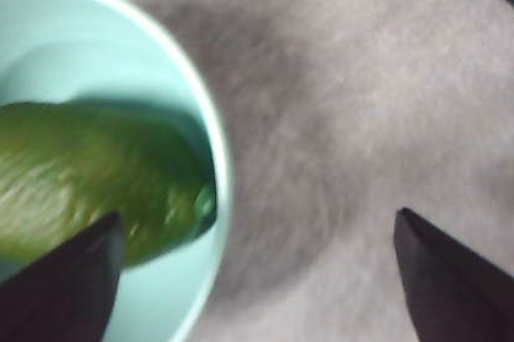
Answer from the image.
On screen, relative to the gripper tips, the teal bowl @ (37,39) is higher.
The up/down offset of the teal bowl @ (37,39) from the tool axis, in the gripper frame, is 1 inch up.
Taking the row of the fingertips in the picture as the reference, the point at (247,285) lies below it.
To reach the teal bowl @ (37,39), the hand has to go left.
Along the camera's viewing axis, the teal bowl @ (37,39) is 7 inches out.
